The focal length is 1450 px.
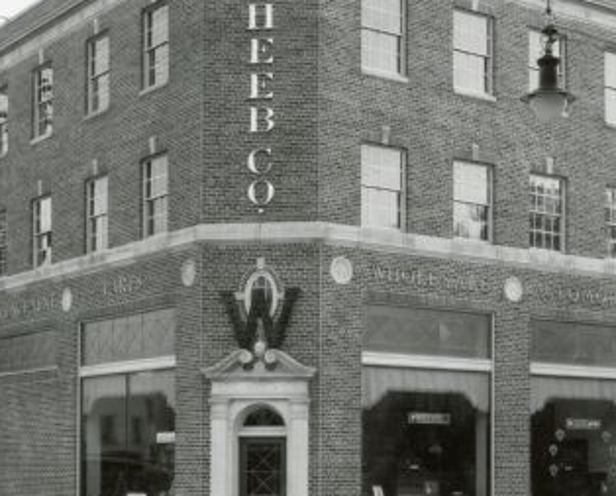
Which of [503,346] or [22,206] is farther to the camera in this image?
[22,206]

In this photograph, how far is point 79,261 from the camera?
3350 cm

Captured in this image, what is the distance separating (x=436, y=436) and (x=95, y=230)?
9.56 meters

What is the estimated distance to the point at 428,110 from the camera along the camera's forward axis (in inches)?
1189

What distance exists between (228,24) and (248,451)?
8.46 metres

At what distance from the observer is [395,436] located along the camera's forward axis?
2896cm

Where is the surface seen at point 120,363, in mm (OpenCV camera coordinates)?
(-4086, 2528, 31703)

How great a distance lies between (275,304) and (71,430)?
7.68 meters

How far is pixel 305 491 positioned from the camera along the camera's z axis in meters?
27.7

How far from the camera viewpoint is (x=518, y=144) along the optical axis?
31.6 metres

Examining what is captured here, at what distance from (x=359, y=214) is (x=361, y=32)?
12.3 feet

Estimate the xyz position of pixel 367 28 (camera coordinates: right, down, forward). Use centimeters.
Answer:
(122, -448, 2958)

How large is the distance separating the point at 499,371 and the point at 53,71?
13332mm

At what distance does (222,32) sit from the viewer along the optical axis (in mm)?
28912

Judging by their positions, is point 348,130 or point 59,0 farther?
point 59,0

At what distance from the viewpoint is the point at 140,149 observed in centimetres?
3133

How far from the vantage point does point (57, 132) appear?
35.1 metres

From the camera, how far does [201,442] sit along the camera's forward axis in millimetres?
28460

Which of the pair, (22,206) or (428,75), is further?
(22,206)

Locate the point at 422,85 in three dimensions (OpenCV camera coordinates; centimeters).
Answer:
(239, -339, 3015)

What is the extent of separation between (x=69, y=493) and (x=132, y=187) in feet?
24.0
